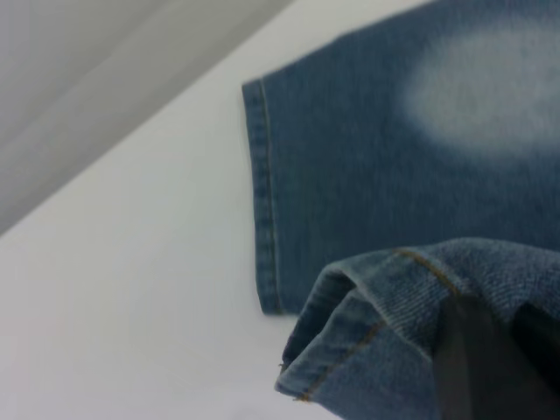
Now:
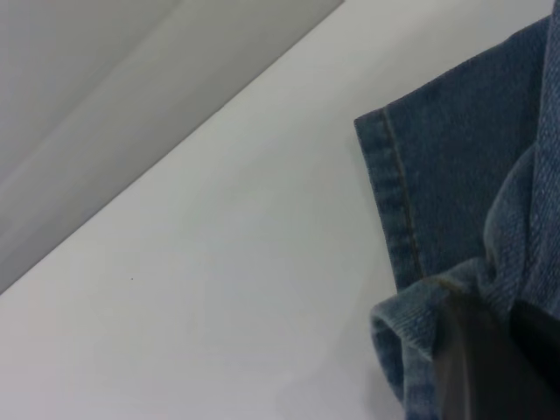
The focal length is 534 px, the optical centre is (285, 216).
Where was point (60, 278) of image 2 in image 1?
[32, 239]
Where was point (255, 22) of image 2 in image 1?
[192, 53]
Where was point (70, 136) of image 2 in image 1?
[47, 132]
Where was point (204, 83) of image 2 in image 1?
[153, 95]
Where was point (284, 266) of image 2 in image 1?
[207, 219]
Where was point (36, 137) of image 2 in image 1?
[20, 131]
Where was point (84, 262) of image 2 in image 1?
[52, 226]
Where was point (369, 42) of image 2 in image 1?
[271, 67]
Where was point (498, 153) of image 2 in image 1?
[347, 135]
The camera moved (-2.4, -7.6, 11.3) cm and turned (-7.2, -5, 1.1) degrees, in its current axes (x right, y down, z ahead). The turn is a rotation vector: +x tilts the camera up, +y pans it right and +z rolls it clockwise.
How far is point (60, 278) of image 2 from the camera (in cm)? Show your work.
Match in image 1: (32, 239)
Lens distortion: small
Corrected for the turn = (32, 239) rotated by (7.2, 5, -1.1) degrees = (86, 176)
Disparity in y = 176 - 278 = -102 px
Pixels from centre = 176 - 216 = -40 px
Depth = (focal length * move down - pixels from centre * move ahead) / disparity = (534 * (-7.6) - (-40) * 11.3) / (-102) = (-4058.4 - (-452)) / (-102) = -3606.4 / (-102) = 35.4 cm
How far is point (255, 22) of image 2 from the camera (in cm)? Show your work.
Match in image 1: (192, 53)
Lens distortion: small
Corrected for the turn = (192, 53) rotated by (7.2, 5, -1.1) degrees = (232, -20)
Disparity in y = -20 - 22 = -42 px
Pixels from centre = -20 - 216 = -236 px
Depth = (focal length * move down - pixels from centre * move ahead) / disparity = (534 * (-7.6) - (-236) * 11.3) / (-42) = (-4058.4 - (-2666.8)) / (-42) = -1391.6 / (-42) = 33.1 cm
